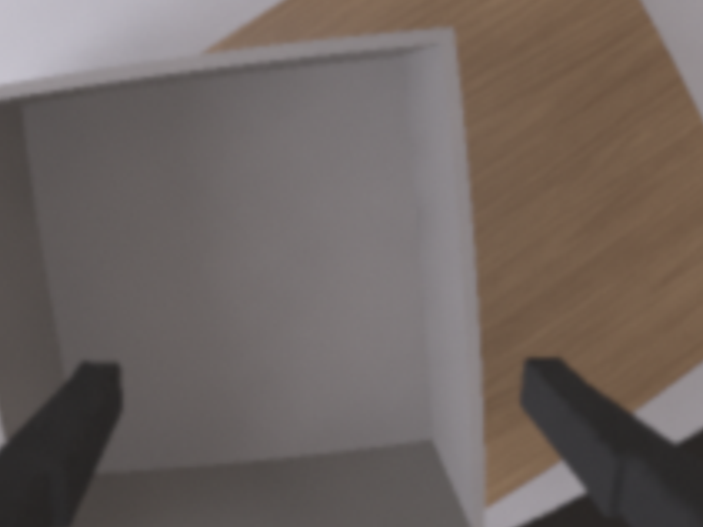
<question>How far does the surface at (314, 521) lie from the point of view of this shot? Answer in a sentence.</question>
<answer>From the viewpoint of this photo, the surface at (314, 521) is 10.5 inches away.</answer>
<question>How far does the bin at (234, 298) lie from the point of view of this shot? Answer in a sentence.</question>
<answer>From the viewpoint of this photo, the bin at (234, 298) is 11.9 inches away.</answer>
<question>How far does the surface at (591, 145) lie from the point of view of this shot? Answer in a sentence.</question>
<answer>From the viewpoint of this photo, the surface at (591, 145) is 12.1 inches away.</answer>
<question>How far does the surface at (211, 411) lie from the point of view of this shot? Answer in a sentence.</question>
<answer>From the viewpoint of this photo, the surface at (211, 411) is 12.3 inches away.</answer>
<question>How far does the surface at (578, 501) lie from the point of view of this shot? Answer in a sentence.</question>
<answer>From the viewpoint of this photo, the surface at (578, 501) is 34.9 inches away.</answer>
